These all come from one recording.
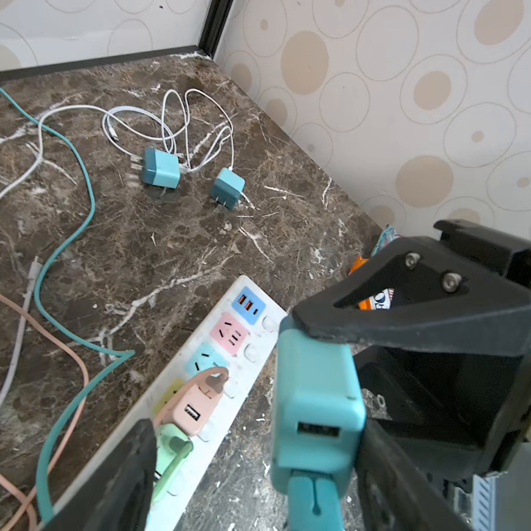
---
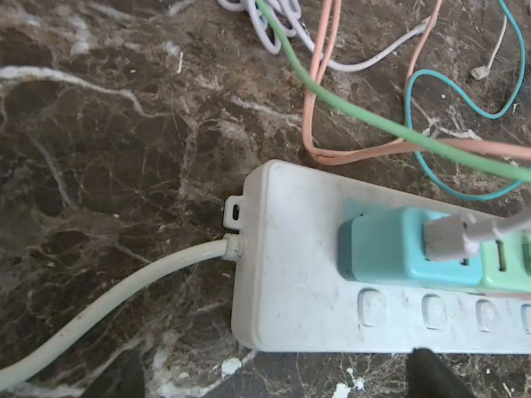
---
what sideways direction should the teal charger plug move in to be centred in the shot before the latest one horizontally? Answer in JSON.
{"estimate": "right"}
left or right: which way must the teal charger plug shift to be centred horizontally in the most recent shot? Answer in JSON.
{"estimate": "left"}
